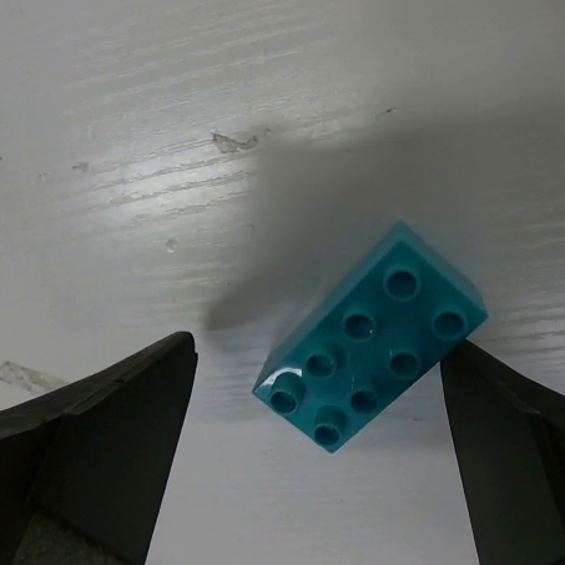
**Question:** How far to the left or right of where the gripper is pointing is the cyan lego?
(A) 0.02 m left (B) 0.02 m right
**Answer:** B

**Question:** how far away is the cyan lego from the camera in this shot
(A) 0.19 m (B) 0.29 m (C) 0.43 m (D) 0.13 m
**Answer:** D

